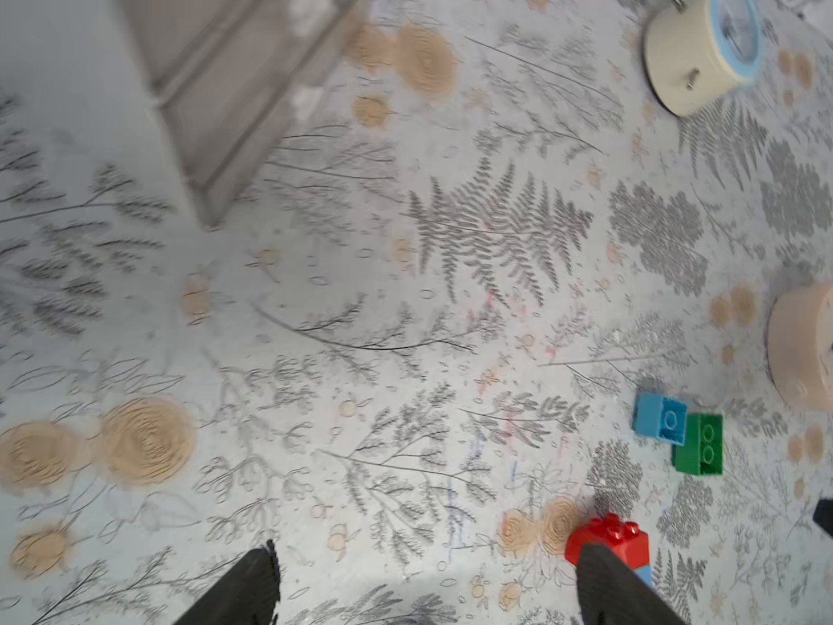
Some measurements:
1. move needed by the fingertips to reach the round cream clock @ (701,41), gripper frame
(A) right: 0.217 meters, down: 0.150 meters, forward: 0.302 meters
(B) right: 0.217 meters, up: 0.150 meters, forward: 0.302 meters
(C) left: 0.217 meters, up: 0.150 meters, forward: 0.302 meters
(D) left: 0.217 meters, down: 0.150 meters, forward: 0.302 meters
(B) right: 0.217 meters, up: 0.150 meters, forward: 0.302 meters
2. Is the green brick @ (697,459) beyond where the jaws end up after a 0.08 meters advance along their pointing direction?
(A) No
(B) Yes
(B) Yes
3. Side offset from my fingertips to the green brick @ (697,459)?
(A) right: 0.223 meters
(B) left: 0.223 meters
(A) right: 0.223 meters
